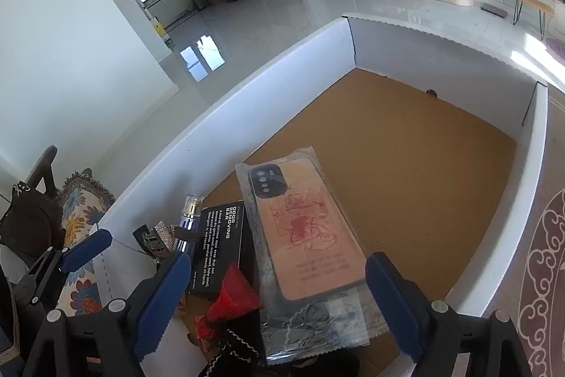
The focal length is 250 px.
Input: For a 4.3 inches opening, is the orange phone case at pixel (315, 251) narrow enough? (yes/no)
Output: yes
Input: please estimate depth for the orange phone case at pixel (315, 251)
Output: about 21.6 centimetres
